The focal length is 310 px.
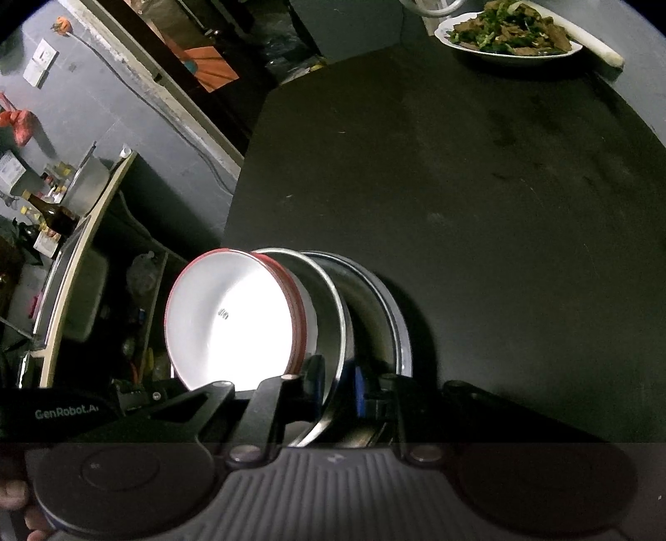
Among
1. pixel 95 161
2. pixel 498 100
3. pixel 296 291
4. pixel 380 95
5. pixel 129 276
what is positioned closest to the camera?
pixel 296 291

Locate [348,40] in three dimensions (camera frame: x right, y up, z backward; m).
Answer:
(0.039, 0.877, -0.843)

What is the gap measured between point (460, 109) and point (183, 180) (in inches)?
39.08

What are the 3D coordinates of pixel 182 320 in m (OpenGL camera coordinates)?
(-0.090, -0.020, -0.163)

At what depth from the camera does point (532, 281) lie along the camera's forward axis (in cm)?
17.4

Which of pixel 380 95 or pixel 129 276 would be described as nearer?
pixel 380 95

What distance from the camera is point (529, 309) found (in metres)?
0.17

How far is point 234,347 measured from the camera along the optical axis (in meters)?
0.16

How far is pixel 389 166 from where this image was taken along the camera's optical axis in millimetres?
269

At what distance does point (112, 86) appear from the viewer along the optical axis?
1.879 feet

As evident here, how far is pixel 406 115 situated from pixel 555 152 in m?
0.16

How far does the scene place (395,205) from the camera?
24.6 cm

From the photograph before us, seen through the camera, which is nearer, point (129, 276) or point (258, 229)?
point (258, 229)

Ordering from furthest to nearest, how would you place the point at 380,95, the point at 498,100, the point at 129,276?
1. the point at 129,276
2. the point at 380,95
3. the point at 498,100

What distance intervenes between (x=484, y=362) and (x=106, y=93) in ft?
3.54

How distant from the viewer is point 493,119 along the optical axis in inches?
9.50

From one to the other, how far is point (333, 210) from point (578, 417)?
0.25 meters

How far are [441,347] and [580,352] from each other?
0.306ft

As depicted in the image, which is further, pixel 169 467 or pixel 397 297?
pixel 397 297

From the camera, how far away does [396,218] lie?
0.789ft

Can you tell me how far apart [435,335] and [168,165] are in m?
1.05

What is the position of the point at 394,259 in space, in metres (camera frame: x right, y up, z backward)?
(0.042, 0.020, -0.226)

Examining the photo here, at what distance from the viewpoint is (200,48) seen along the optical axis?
3.661 ft
